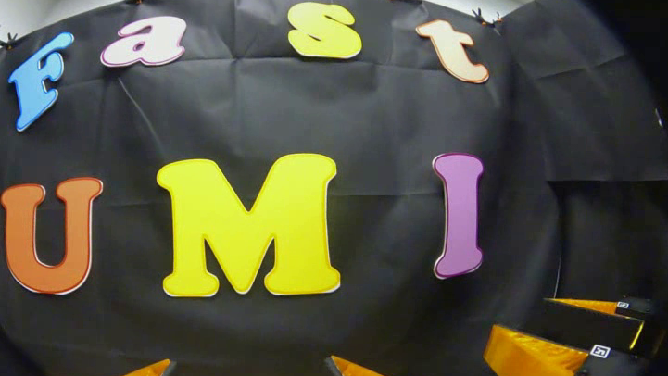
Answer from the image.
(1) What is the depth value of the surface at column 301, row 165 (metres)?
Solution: approximately 0.542 metres
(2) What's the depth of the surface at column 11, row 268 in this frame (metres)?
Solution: approximately 0.313 metres
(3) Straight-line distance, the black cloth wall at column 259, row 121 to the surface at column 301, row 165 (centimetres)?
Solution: approximately 12.6 centimetres
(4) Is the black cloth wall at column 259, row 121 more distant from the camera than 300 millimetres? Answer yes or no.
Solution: yes
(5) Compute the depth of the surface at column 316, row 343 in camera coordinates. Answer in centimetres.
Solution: approximately 47.2 centimetres
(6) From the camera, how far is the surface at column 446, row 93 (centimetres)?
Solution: approximately 69.9 centimetres
